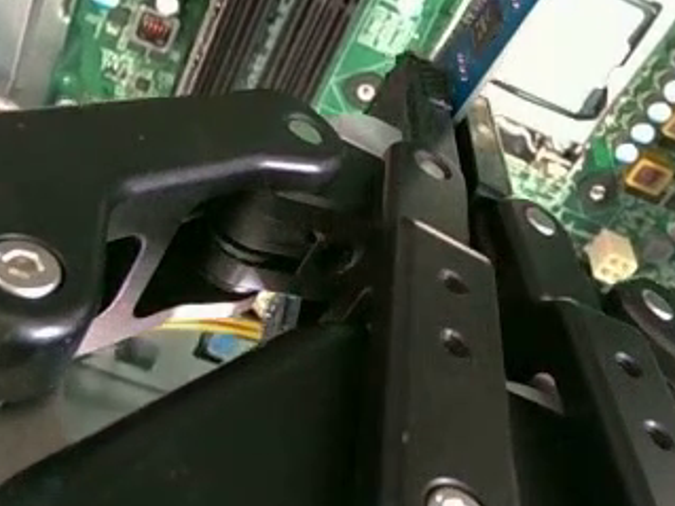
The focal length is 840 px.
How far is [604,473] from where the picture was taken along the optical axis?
8.4 cm

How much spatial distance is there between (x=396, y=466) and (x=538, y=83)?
167mm

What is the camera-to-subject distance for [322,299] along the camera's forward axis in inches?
4.53

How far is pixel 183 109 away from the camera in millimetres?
106

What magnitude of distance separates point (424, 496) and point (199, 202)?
48mm

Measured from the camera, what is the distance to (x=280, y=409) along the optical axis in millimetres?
79

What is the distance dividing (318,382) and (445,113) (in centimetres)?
8.0

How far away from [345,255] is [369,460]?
0.046 m

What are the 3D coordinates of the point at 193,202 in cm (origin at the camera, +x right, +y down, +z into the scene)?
(-1.7, -0.6, 10.1)

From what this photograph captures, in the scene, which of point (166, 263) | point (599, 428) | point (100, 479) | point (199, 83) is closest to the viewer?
point (100, 479)

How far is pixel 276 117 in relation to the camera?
0.115 meters

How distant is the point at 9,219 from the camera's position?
0.260 feet

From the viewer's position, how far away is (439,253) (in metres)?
0.100

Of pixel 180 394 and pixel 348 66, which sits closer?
pixel 180 394

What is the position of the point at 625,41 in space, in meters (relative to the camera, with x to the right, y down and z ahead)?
(0.074, -0.054, 0.209)

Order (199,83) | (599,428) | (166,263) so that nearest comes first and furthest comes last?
(599,428) → (166,263) → (199,83)

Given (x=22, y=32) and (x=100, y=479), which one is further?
(x=22, y=32)

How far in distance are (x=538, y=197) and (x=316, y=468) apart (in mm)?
186

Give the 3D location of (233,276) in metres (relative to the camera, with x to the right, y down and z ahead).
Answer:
(-0.014, 0.003, 0.114)

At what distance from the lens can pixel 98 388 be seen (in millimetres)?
321

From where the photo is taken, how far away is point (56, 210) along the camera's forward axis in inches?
3.25

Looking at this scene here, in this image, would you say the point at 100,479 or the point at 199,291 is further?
the point at 199,291

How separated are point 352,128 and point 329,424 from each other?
67 mm
